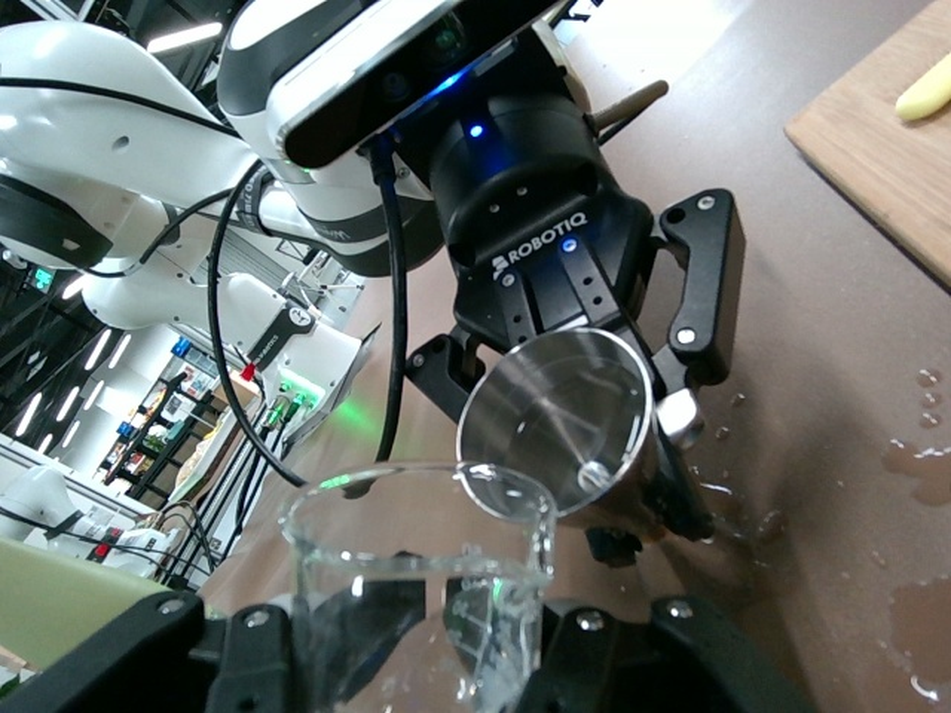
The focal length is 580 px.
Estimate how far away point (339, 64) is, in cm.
20.2
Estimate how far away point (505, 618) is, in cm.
10.4
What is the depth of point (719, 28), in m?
0.563
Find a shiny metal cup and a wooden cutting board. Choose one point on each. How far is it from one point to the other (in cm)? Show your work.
Shiny metal cup: pixel (559, 415), depth ≈ 15.9 cm
Wooden cutting board: pixel (889, 164), depth ≈ 24.2 cm
Difference in the image plane ≈ 18.1 cm
Depth difference = 24.2 − 15.9 = 8.3 cm
Distance = √(difference in the image plane² + depth difference²) = √(18.1² + 8.3²) = 19.9 cm
